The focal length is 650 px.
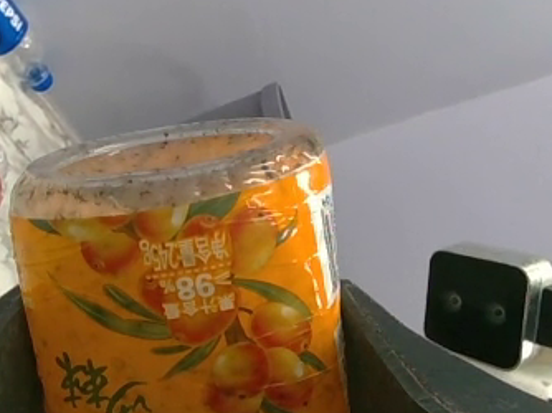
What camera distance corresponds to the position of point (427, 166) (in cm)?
100.1

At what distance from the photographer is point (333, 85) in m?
0.942

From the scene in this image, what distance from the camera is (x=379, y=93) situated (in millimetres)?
975

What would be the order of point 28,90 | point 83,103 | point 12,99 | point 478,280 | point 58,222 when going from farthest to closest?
point 83,103, point 28,90, point 12,99, point 478,280, point 58,222

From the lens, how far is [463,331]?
0.859ft

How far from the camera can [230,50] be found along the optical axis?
2.778 feet

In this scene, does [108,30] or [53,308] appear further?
[108,30]

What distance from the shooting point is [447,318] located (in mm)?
265

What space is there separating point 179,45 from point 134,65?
65 millimetres

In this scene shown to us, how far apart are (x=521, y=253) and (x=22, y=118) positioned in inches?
25.46

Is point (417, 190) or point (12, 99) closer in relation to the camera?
point (12, 99)

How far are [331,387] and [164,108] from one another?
82.5 centimetres

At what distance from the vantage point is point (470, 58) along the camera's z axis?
95.2 centimetres

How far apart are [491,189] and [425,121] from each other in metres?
0.153

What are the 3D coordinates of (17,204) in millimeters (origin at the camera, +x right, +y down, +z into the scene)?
(-45, 0, 110)

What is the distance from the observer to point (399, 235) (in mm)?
955

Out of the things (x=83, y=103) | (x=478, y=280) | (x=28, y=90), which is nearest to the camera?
(x=478, y=280)

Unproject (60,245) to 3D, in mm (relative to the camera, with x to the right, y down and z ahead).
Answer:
(-35, 6, 103)

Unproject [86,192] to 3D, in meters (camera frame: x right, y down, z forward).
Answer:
(-0.031, -0.002, 0.104)

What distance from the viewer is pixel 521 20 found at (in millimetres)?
907

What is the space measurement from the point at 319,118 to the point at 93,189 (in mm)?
906

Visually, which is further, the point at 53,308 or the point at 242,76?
the point at 242,76

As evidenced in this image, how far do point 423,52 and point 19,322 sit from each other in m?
0.880
